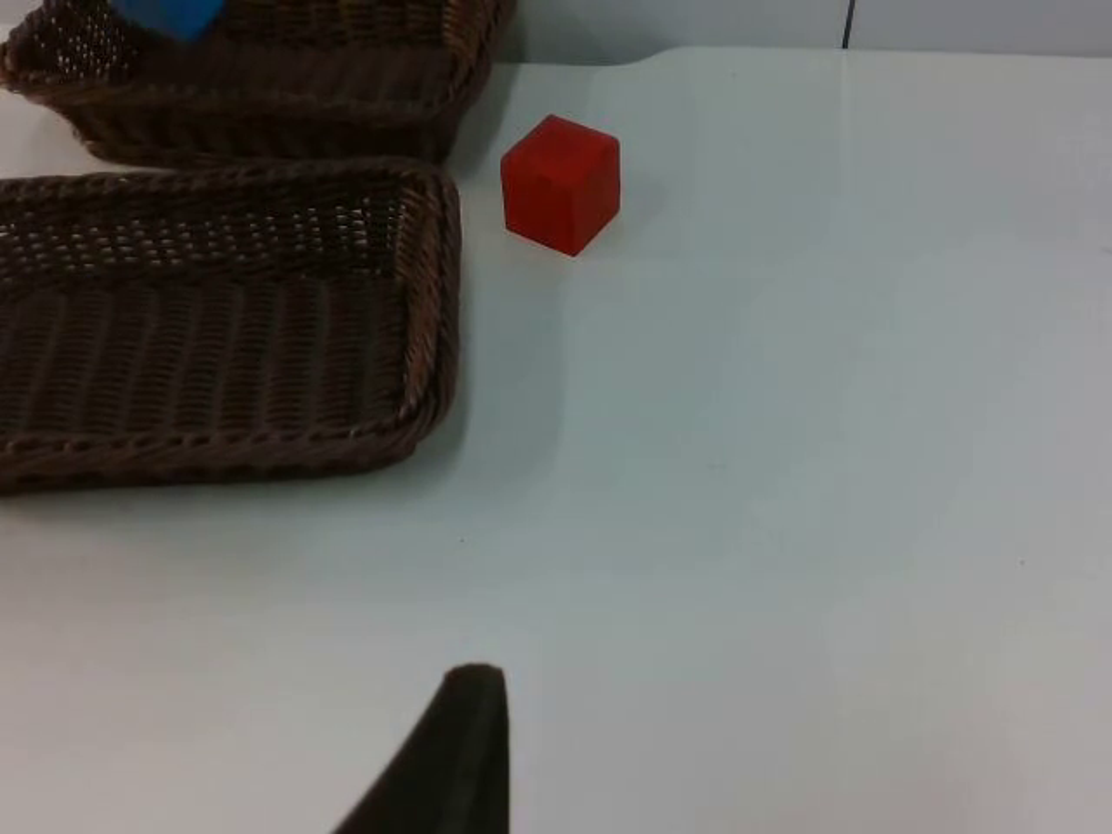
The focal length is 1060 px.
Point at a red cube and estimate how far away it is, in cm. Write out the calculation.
Pixel: (560, 181)
Edge pixels: (538, 244), (581, 123)
Apparent size = √((581 − 538)² + (244 − 123)²) = 128 px
True size ≈ 6.9 cm
Depth = focal length × true size ÷ apparent size = 1060 × 6.9 ÷ 128 = 57.1 cm
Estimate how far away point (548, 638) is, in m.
0.437
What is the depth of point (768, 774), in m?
0.395
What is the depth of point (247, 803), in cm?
39.9
